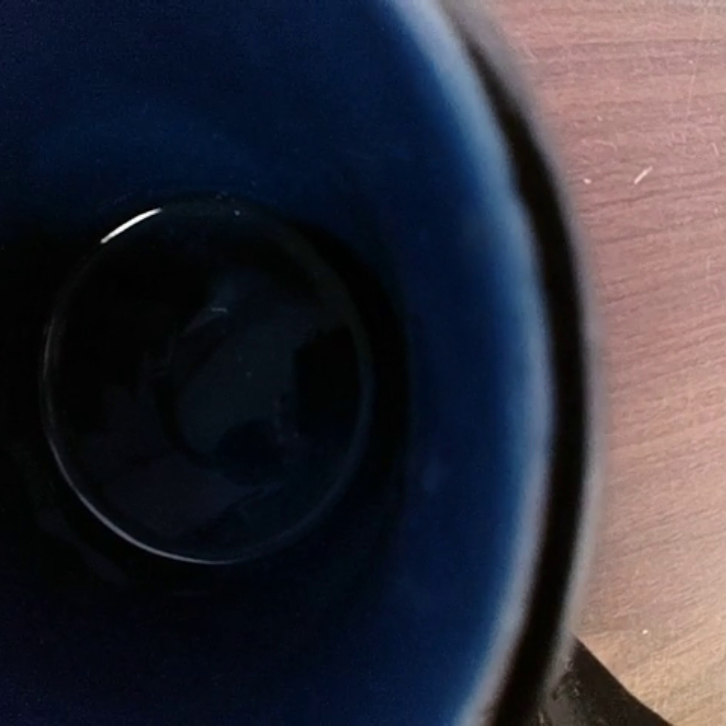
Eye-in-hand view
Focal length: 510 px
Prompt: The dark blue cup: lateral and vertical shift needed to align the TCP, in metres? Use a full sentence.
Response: To aim the arm at the dark blue cup, jog it 0.051 m to the left and 0.087 m up.

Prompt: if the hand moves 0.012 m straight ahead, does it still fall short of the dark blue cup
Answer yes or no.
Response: yes

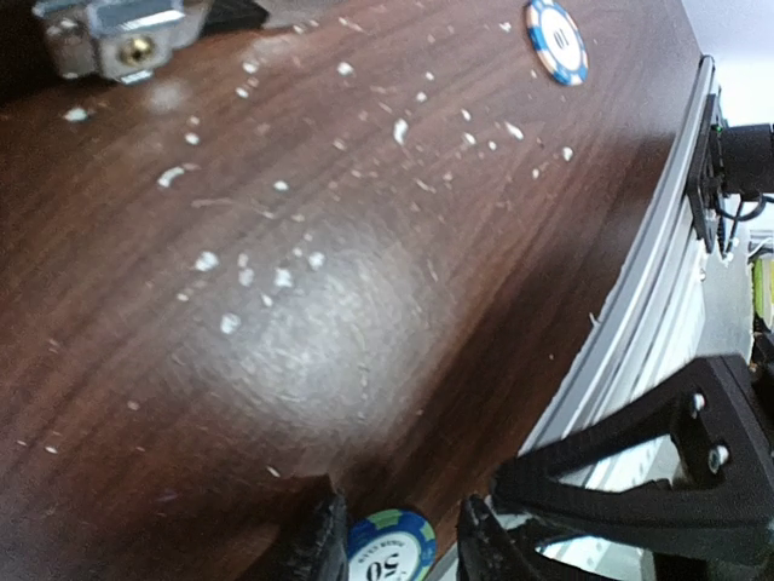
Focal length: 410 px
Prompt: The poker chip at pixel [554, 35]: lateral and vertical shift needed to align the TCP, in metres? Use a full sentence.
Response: To aim the arm at the poker chip at pixel [554, 35], jog it 0.060 m to the right and 0.130 m up.

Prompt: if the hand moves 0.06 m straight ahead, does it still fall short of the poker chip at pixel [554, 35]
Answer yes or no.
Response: yes

